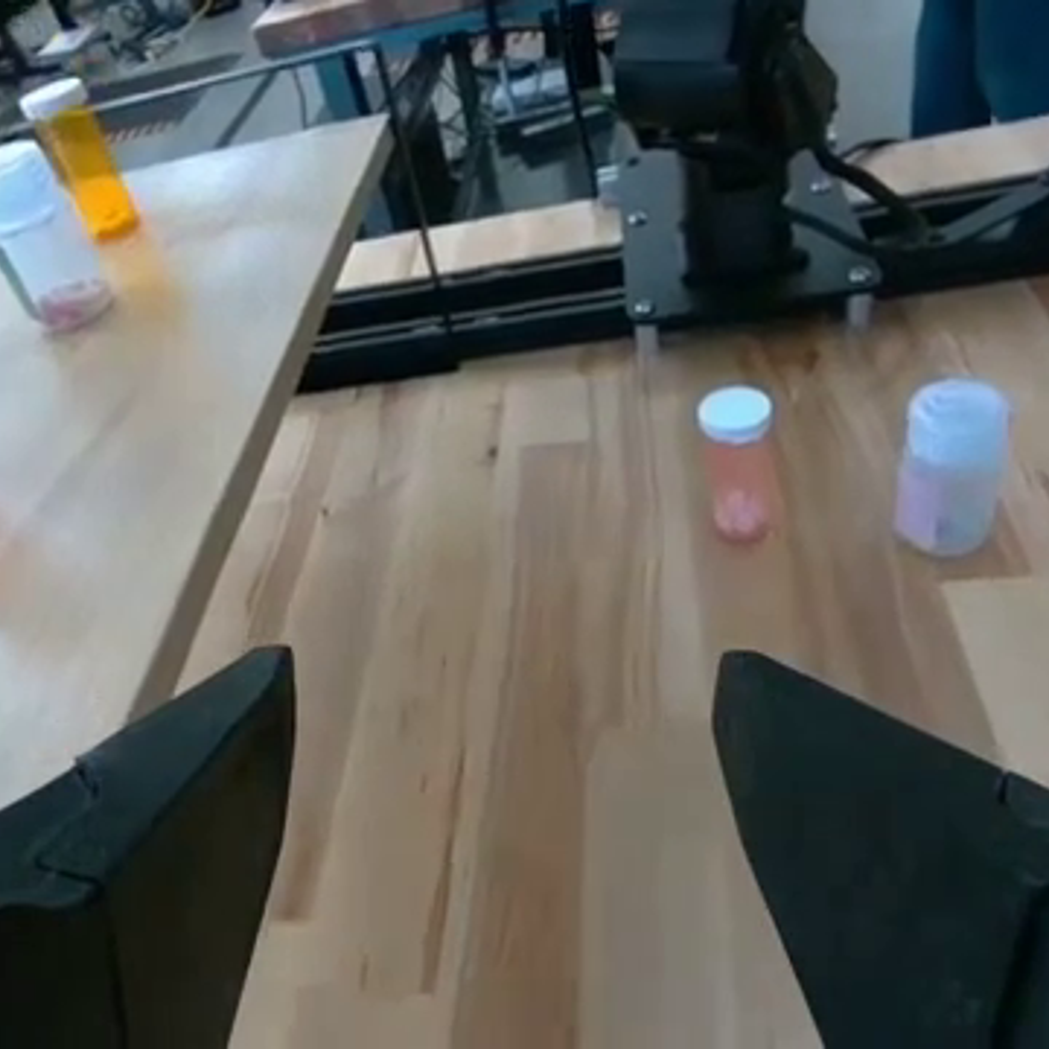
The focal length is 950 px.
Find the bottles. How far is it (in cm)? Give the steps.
Pixel: (738, 461)
Endpoints: (734, 385), (740, 540)
Size in pixels = √((740 - 734)² + (540 - 385)²) = 155 px
Real size ≈ 6.5 cm
Depth = focal length × real size / size in pixels = 950 × 6.5 / 155 = 39.8 cm
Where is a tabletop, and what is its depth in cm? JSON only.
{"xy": [668, 727], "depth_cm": 33.1}
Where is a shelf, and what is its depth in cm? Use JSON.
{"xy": [53, 438], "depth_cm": 29.1}
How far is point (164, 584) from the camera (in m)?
0.226
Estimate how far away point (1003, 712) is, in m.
0.303
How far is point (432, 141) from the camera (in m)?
2.180
